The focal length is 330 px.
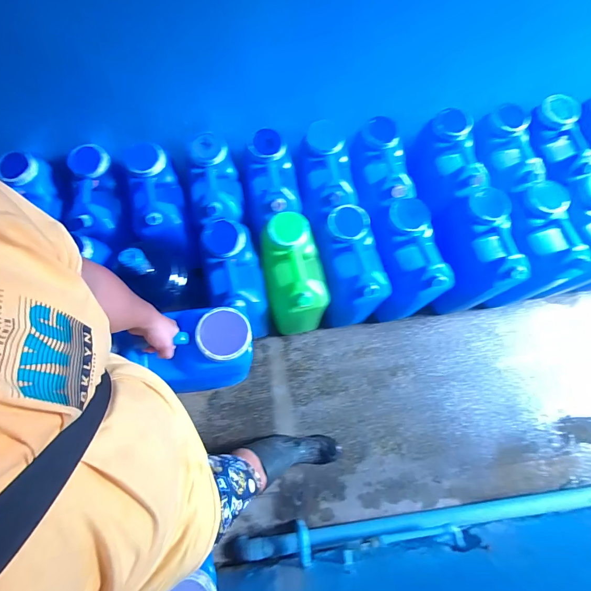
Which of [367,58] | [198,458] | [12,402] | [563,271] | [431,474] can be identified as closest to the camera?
[12,402]

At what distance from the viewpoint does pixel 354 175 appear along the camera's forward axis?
48.94 inches

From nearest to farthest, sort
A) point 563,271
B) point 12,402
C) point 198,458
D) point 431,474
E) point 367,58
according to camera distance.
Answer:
point 12,402 < point 198,458 < point 367,58 < point 563,271 < point 431,474

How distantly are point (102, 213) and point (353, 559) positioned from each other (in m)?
1.366

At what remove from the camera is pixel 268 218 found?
3.623 feet

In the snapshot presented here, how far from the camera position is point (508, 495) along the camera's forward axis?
3.899ft

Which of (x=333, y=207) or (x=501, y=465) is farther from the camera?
(x=501, y=465)

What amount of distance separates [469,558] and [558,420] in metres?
0.683

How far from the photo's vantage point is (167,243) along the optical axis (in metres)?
1.104

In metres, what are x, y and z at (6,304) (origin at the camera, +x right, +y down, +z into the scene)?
(-0.182, 0.006, 0.202)

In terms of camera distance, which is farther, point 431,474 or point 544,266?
point 431,474

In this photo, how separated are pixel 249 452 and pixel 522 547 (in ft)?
2.722

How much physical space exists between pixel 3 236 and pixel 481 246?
1216mm

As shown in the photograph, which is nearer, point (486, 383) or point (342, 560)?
point (342, 560)

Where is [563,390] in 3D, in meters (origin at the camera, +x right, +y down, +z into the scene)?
(1.066, 0.381, 1.372)

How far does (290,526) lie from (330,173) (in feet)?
4.021

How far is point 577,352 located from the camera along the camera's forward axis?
1.449 metres

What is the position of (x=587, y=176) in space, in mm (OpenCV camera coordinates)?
(967, -393, 1170)

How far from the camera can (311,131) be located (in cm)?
122.4

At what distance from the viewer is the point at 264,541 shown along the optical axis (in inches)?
43.42

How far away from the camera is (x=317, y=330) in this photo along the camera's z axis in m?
1.365

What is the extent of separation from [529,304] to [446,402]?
0.574 metres

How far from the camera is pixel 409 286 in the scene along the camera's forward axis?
1.062m
